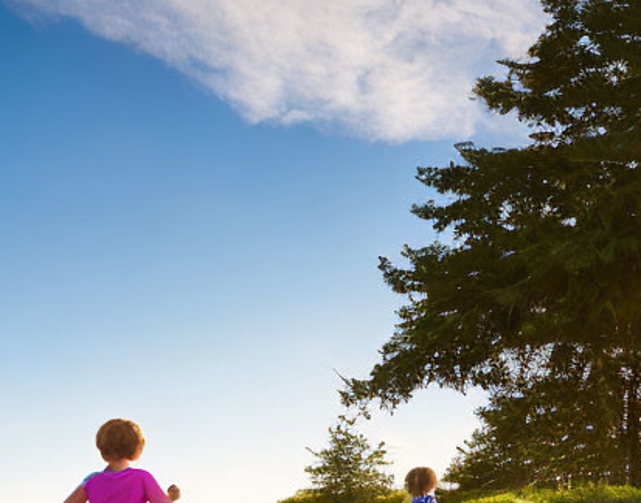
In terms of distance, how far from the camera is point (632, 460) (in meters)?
18.5

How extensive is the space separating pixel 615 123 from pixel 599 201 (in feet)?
4.66

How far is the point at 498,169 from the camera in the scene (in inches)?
616

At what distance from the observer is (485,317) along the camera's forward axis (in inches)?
560

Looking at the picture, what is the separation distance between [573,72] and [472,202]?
3.64 meters

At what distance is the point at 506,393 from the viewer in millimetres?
19028

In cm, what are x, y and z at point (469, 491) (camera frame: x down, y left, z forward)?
(917, -570, 2647)

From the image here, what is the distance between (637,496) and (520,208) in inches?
262

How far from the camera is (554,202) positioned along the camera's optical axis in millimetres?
16164

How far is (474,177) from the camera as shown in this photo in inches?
635

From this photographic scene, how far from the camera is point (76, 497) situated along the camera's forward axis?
5.54m

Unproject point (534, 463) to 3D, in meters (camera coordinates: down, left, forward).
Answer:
(6.83, -6.90, 22.39)

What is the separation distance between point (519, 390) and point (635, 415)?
11.9 feet

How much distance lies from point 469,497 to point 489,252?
11.6m

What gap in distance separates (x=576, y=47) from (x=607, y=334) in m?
6.25

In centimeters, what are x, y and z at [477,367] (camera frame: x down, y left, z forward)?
(259, -347, 1575)

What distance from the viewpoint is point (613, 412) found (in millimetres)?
19533

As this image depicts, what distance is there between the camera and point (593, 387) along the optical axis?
1934 cm
